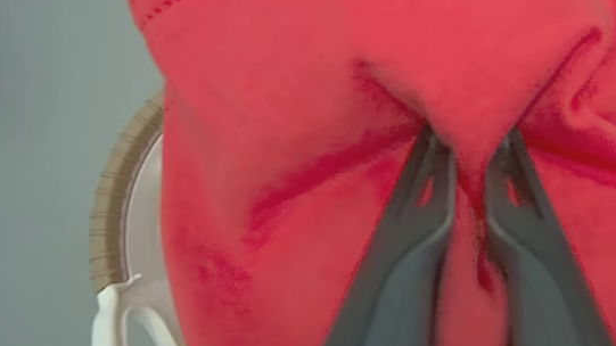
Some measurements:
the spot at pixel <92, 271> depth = 23.0 cm.
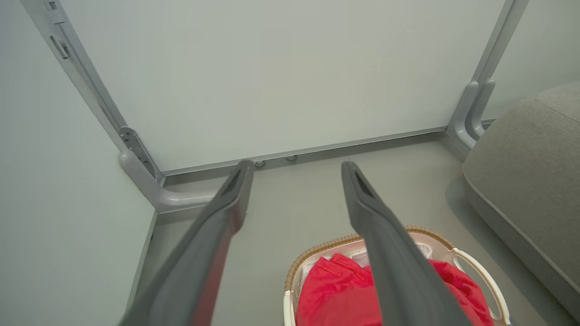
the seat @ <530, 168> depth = 37.2 cm.
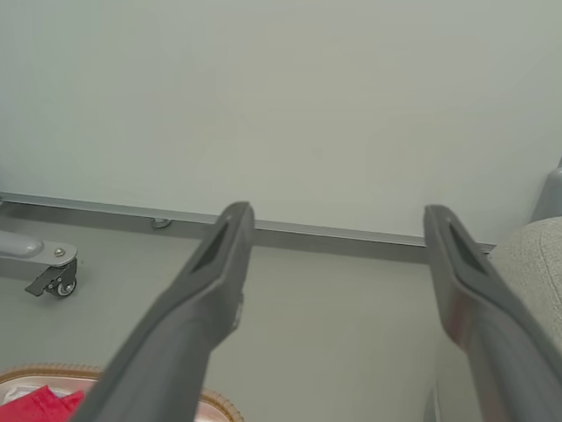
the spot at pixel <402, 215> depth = 66.6 cm.
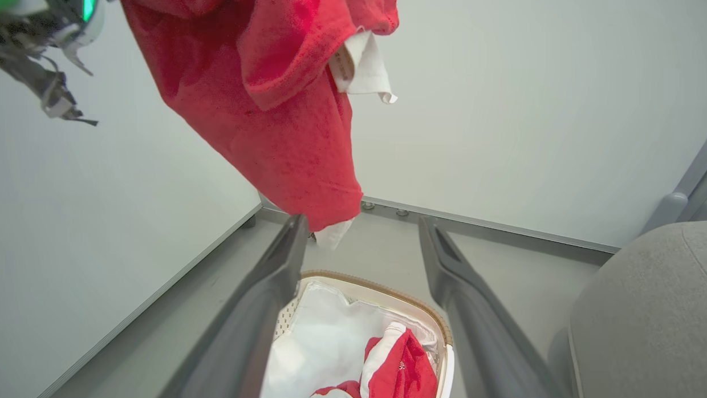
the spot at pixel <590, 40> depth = 43.8 cm.
